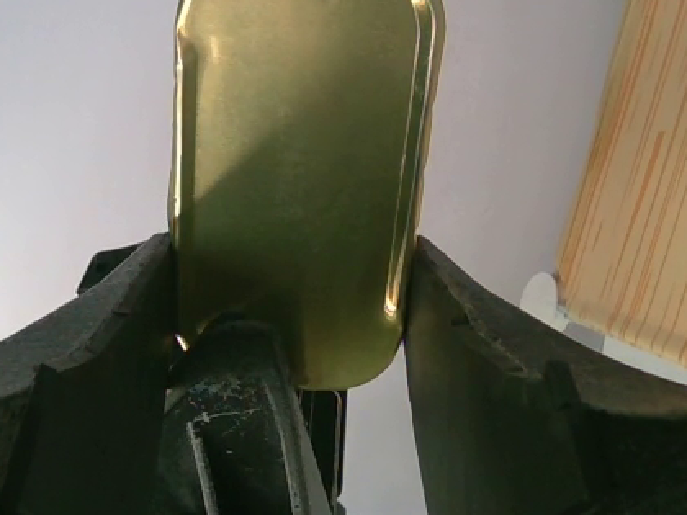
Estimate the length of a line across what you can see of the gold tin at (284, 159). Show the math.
Actual size ≈ 4.7 cm
Edges: (174, 153), (422, 168)
Apparent size = sqrt((422 - 174)^2 + (168 - 153)^2) = 248 px
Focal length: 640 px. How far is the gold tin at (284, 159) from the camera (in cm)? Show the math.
Depth = focal length * actual size / apparent size = 640 * 4.7 / 248 = 12.1 cm
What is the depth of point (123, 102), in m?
0.757
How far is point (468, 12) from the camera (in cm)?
83.2
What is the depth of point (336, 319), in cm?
13.1
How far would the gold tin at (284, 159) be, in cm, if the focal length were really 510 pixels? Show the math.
Depth = focal length * actual size / apparent size = 510 * 4.7 / 248 = 9.7 cm
